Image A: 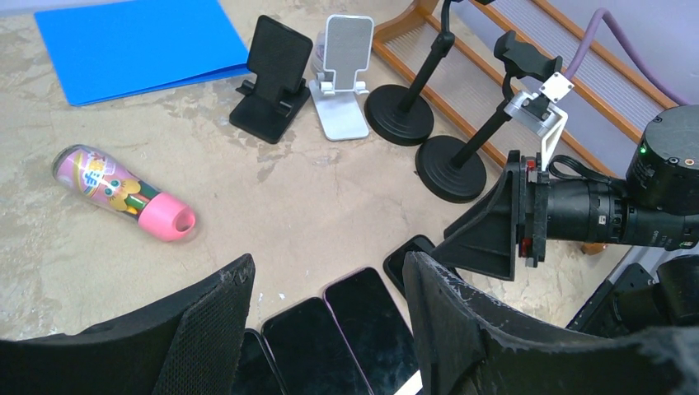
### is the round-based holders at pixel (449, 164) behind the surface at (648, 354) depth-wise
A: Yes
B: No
A

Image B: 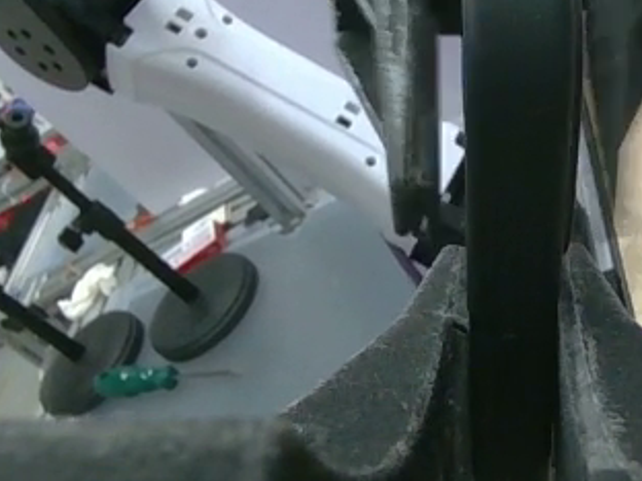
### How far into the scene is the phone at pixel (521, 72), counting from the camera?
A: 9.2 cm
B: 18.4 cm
A

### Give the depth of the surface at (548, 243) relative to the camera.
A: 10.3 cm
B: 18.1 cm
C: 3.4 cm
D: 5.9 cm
A

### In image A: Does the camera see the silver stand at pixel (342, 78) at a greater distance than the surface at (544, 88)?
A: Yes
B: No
A

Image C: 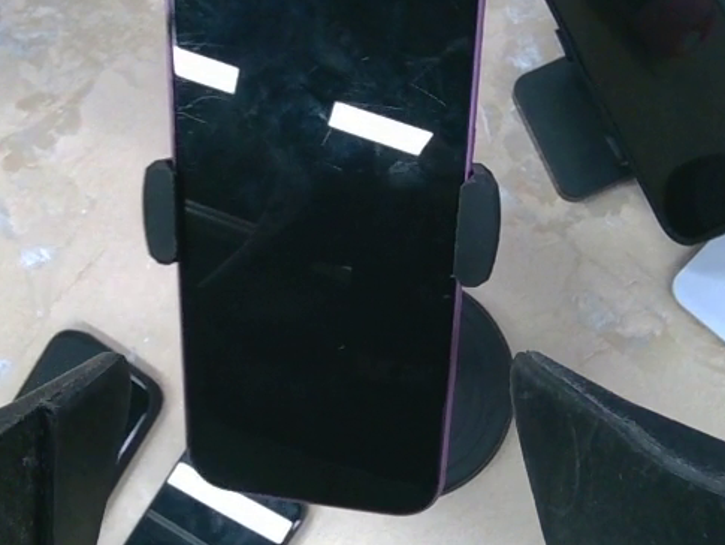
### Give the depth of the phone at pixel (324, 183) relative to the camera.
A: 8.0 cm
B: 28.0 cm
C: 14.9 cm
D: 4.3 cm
C

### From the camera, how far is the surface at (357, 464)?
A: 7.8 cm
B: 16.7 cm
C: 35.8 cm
B

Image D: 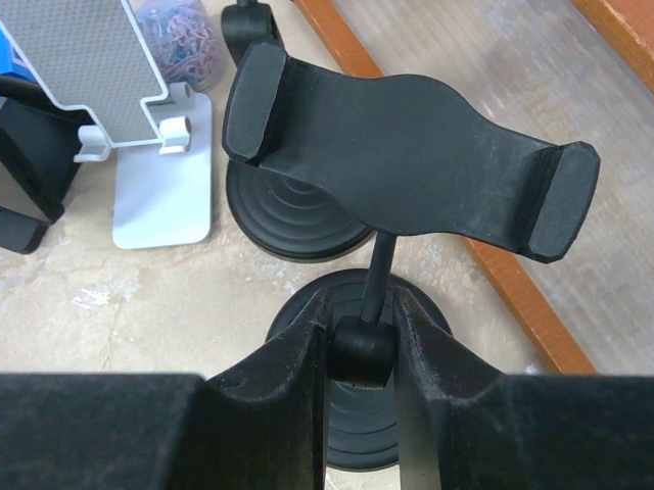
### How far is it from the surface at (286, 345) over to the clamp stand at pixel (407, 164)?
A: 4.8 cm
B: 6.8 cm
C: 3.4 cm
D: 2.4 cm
A

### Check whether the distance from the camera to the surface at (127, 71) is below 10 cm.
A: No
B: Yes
A

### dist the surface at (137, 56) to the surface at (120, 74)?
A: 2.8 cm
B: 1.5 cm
B

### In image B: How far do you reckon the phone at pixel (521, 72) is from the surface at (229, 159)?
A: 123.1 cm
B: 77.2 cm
B

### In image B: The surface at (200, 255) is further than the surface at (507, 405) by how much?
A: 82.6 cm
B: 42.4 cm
A

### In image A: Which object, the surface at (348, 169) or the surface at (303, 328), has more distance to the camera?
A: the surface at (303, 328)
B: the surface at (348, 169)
B

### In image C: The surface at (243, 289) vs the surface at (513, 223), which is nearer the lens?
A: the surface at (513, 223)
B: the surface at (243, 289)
B

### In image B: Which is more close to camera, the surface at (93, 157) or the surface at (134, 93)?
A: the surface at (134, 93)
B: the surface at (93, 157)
A

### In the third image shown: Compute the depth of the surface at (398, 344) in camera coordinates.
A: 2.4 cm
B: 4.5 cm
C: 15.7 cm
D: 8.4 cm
C

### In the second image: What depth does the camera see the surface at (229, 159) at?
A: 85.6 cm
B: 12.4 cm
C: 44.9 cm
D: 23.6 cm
A

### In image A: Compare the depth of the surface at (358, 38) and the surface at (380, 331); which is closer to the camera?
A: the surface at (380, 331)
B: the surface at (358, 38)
A

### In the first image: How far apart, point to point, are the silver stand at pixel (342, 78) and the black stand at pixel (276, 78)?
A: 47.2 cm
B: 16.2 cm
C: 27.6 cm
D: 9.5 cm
D

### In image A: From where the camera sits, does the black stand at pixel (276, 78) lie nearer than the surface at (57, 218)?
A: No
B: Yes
A

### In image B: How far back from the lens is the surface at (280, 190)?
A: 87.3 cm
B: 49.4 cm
A

